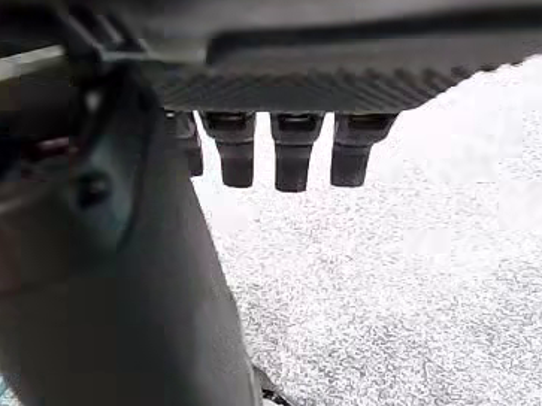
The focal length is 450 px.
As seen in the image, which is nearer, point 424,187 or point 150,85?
point 150,85

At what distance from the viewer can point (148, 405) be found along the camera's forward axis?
6.6cm

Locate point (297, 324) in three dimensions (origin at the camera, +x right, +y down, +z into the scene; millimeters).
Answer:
(35, 161, 592)

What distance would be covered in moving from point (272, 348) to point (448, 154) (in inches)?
13.61

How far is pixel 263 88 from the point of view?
7.7cm

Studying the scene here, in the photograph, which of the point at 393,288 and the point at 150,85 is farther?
the point at 393,288

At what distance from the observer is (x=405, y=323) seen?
576mm

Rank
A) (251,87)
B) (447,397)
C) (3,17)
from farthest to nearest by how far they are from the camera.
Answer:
(447,397)
(251,87)
(3,17)

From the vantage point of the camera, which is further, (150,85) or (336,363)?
(336,363)

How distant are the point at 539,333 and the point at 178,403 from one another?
1.995ft

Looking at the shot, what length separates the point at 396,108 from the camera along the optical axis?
0.087 meters

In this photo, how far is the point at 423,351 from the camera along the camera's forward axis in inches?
22.31

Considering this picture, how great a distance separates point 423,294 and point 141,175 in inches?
22.71

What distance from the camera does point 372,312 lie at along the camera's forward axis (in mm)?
583

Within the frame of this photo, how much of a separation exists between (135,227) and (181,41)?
2.3 cm

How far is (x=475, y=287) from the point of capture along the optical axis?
575 mm

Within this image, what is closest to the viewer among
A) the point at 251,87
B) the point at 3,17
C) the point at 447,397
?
the point at 3,17

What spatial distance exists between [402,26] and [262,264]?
0.570 m

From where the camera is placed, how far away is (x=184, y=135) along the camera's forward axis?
0.123 meters

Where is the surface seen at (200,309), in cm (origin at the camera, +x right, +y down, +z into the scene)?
(-1.1, 1.7, 6.9)

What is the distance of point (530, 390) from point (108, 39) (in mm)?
639

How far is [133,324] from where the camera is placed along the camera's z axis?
0.059 m

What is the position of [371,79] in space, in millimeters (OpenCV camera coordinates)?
(16, -20, 75)
